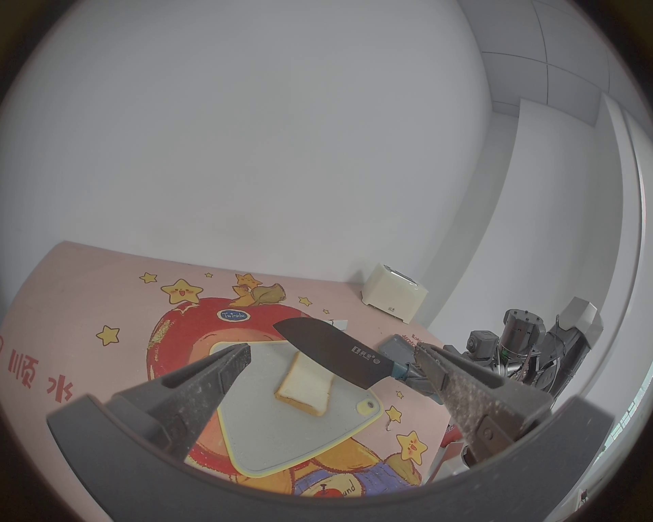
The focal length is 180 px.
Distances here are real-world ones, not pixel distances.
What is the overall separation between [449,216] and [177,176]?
1.511 m

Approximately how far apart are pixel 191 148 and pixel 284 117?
224mm

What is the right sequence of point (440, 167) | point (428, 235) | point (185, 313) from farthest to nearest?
point (428, 235), point (440, 167), point (185, 313)

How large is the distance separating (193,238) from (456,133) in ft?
4.528

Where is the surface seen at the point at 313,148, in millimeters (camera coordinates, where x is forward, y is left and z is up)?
(425, 32, 300)

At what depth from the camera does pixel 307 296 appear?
0.519 meters

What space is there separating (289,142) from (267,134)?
0.061 meters

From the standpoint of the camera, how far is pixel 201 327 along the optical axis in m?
0.247

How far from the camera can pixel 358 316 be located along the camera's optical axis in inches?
21.54

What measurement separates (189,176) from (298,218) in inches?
11.72

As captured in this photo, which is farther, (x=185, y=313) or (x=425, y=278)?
(x=425, y=278)

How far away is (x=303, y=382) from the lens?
0.774 ft

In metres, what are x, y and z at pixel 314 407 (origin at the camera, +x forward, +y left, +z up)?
(0.203, 0.015, -0.206)

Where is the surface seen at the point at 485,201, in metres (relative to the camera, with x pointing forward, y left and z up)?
(1.046, -1.245, 0.458)

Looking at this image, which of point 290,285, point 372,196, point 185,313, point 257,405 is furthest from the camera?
point 372,196

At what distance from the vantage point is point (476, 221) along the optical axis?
3.561ft

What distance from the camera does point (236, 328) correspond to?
0.287 meters

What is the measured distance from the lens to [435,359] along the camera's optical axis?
0.238ft

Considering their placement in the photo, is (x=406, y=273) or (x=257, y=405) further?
(x=406, y=273)

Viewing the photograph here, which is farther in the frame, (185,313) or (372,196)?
(372,196)

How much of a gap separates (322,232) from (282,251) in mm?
146

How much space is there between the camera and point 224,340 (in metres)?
0.251

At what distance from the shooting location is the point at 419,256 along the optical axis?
43.07 inches
